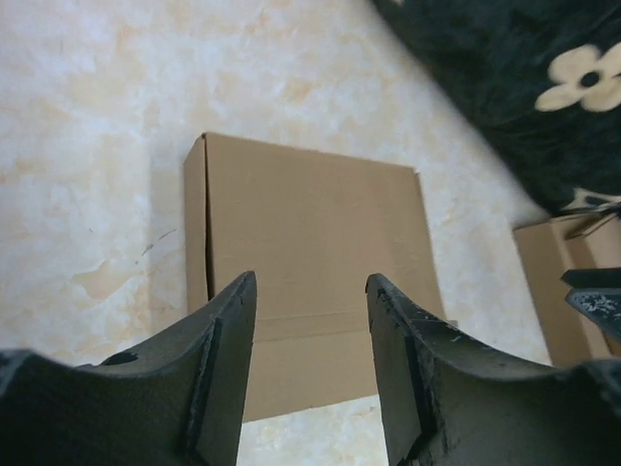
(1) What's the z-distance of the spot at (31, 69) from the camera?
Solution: 339 mm
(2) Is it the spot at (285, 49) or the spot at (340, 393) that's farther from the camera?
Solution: The spot at (285, 49)
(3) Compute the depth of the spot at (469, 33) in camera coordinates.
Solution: 510 mm
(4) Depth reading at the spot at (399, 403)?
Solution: 96 mm
